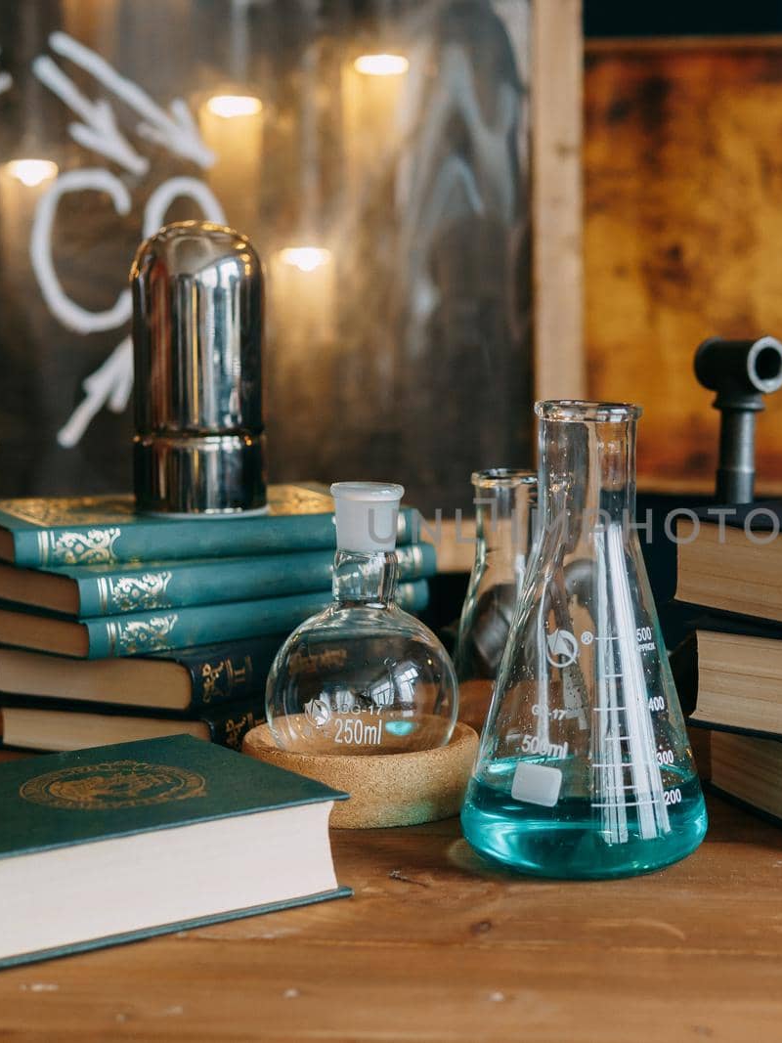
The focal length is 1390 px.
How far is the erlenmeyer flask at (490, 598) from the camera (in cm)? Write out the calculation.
Endpoints: (503, 468), (478, 730)
Actual size ≈ 19.1 cm
Size in the image = sqrt((503 - 478)^2 + (730 - 468)^2) = 263 px
Depth = focal length * actual size / size in the image = 1390 * 19.1 / 263 = 100.9 cm
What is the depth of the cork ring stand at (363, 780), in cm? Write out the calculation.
Endpoints: (243, 752), (478, 749)
Actual size ≈ 13.6 cm
Size in the image = sqrt((478 - 243)^2 + (752 - 749)^2) = 235 px
Depth = focal length * actual size / size in the image = 1390 * 13.6 / 235 = 80.4 cm
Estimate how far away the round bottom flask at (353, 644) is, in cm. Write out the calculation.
Endpoints: (361, 481), (361, 755)
Actual size ≈ 16.1 cm
Size in the image = 755 - 481 = 274 px
Depth = focal length * actual size / size in the image = 1390 * 16.1 / 274 = 81.7 cm
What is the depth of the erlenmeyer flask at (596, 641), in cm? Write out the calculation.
Endpoints: (584, 401), (584, 881)
Actual size ≈ 25.2 cm
Size in the image = 881 - 401 = 480 px
Depth = focal length * actual size / size in the image = 1390 * 25.2 / 480 = 73.0 cm
